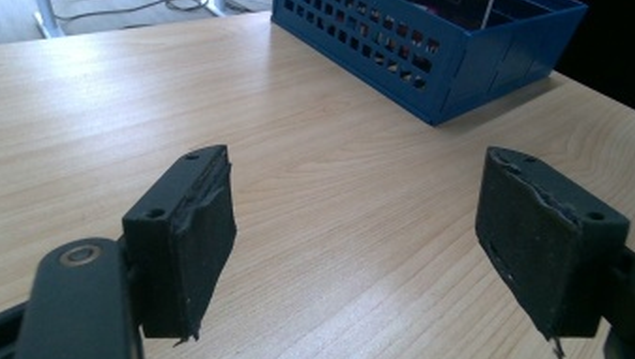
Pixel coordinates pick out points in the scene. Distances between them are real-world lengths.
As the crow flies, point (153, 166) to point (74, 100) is 10 centimetres.
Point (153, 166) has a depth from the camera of 28 centimetres.
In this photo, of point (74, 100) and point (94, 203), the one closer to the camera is point (94, 203).
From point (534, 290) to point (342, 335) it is 14 centimetres.
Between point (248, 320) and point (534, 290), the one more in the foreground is point (534, 290).
